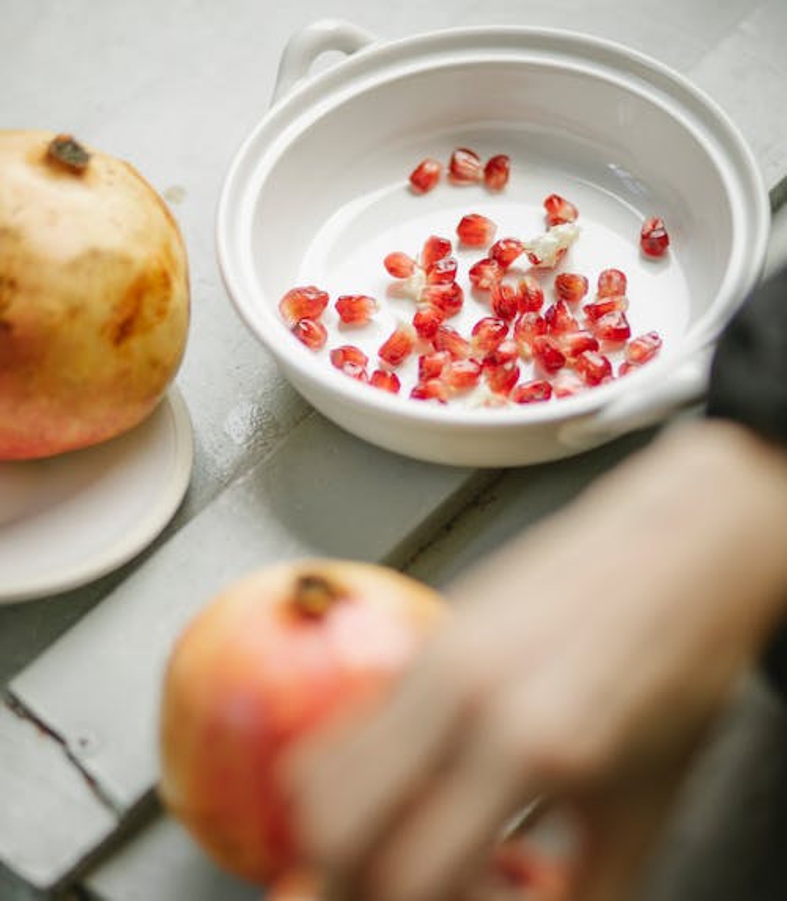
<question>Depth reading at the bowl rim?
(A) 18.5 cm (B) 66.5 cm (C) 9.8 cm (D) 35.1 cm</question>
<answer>B</answer>
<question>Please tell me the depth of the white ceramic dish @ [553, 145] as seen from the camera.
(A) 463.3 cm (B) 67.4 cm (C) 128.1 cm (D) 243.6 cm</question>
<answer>B</answer>
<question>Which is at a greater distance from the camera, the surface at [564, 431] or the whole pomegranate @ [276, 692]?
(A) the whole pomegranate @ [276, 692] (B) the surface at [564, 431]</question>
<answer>B</answer>
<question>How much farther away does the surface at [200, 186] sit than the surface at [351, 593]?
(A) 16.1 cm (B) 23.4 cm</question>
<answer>B</answer>
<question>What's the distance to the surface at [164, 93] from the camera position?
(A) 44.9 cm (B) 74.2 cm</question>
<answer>B</answer>
